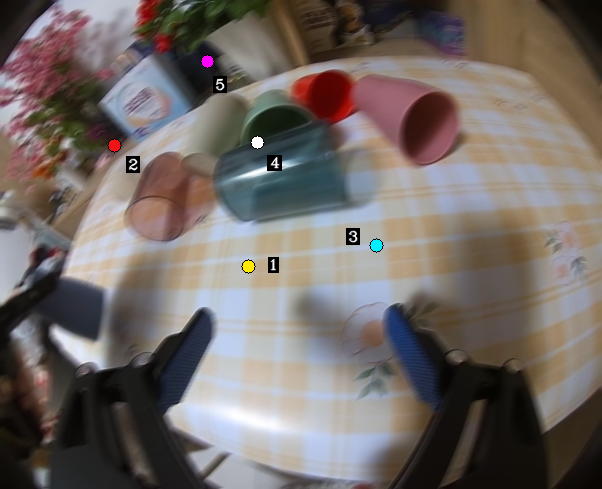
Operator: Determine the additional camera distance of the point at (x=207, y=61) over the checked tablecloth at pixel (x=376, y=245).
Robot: 35.0 cm
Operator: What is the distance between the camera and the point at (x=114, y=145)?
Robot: 75.5 cm
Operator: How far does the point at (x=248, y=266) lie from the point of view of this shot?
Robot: 19.1 cm
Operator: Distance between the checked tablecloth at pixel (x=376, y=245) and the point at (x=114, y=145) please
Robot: 119.1 cm
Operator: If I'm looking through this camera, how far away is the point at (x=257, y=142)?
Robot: 16.6 cm
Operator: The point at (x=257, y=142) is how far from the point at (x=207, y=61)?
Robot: 66.8 cm
